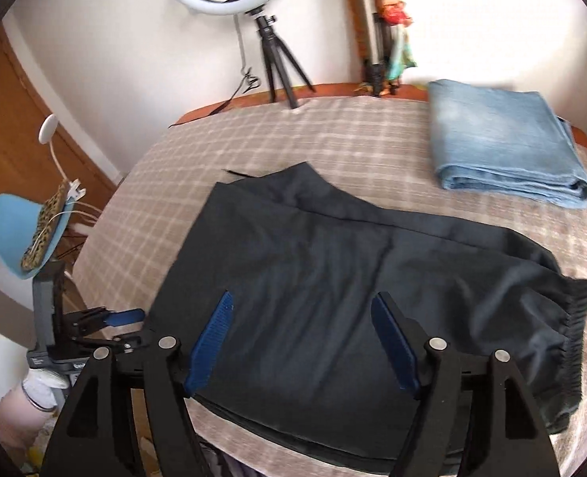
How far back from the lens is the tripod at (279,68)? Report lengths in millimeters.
I'd say 388 mm.

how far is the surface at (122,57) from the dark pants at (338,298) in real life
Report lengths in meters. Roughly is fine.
They're about 0.92 m apart.

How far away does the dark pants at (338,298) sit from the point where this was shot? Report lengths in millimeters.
Its depth is about 224 mm.

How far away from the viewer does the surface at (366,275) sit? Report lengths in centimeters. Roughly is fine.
Maybe 22 cm.

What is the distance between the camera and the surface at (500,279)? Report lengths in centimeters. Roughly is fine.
That's 16 cm.

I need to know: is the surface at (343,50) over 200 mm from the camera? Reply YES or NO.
YES.

